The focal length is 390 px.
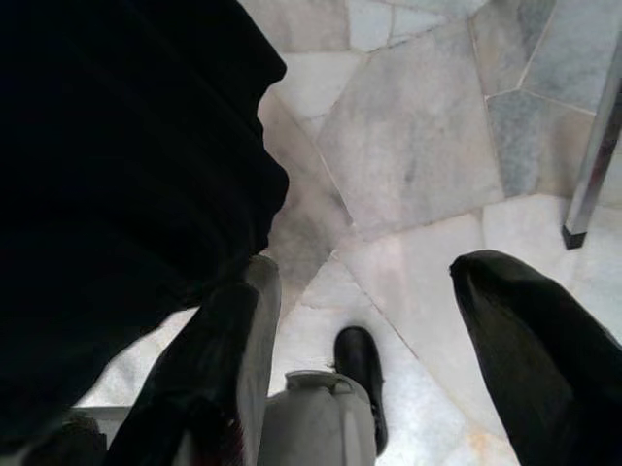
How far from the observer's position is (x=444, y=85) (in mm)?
643

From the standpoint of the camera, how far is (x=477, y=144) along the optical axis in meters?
0.627

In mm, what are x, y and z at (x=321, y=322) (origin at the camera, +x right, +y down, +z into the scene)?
(16, 155, 648)

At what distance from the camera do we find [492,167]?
2.038 feet

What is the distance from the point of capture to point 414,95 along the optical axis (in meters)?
0.651

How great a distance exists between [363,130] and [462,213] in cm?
21.2

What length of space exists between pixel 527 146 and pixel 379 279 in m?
0.315

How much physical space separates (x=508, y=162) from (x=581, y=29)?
237 mm

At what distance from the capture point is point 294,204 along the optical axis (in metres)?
0.670

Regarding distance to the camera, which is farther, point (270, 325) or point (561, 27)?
point (561, 27)

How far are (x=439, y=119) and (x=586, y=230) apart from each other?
0.282 meters

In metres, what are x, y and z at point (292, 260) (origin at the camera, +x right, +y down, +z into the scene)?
(-0.033, 0.053, 0.664)

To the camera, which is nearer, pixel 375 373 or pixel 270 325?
pixel 270 325

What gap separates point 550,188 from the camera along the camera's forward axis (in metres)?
0.604

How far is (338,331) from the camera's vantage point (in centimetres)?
64.1

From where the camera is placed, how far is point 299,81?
688mm

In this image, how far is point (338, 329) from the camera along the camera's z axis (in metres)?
0.642

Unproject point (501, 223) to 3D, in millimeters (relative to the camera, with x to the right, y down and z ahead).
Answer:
(301, -9, 614)

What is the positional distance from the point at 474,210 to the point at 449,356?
23.6 cm

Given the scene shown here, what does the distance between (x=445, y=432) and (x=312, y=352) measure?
23.9 centimetres
